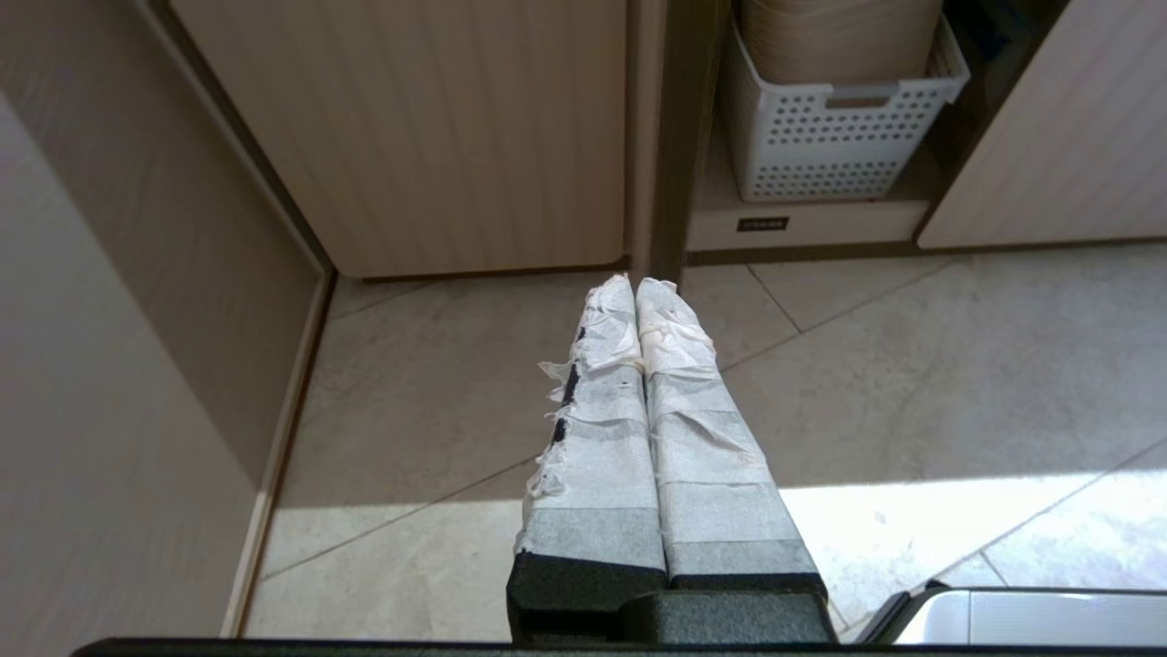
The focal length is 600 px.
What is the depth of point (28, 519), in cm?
43.1
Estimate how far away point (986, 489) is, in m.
0.72
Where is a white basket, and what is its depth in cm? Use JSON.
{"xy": [816, 151], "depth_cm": 80.4}
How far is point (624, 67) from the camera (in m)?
0.60
